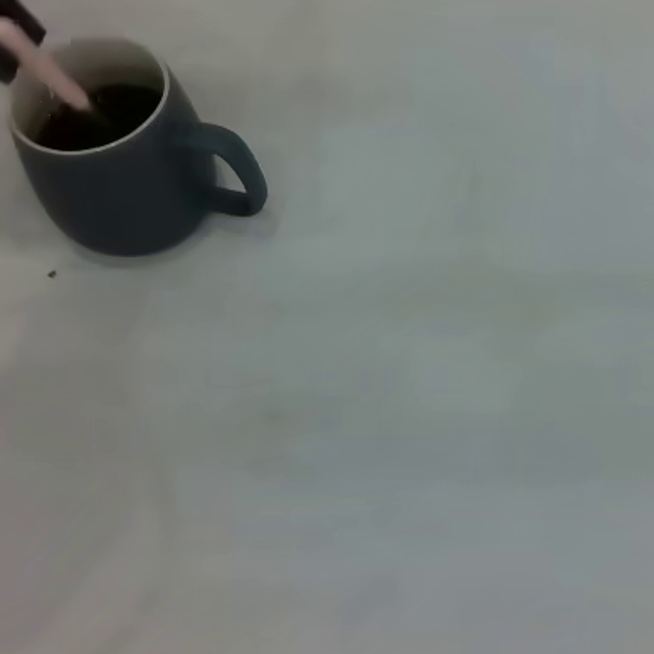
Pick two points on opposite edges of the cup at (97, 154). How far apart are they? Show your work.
True size ≈ 8.9 cm
Opposite edges: (30, 183), (196, 114)
Apparent size = √((196 − 30)² + (183 − 114)²) = 180 px
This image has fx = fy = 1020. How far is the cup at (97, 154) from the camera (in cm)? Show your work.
Depth = focal length × true size / apparent size = 1020 × 8.9 / 180 = 50.4 cm
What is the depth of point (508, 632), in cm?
46.4
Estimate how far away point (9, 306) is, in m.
0.550
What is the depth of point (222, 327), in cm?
54.3
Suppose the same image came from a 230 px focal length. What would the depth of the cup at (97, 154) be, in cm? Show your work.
Depth = focal length × true size / apparent size = 230 × 8.9 / 180 = 11.4 cm
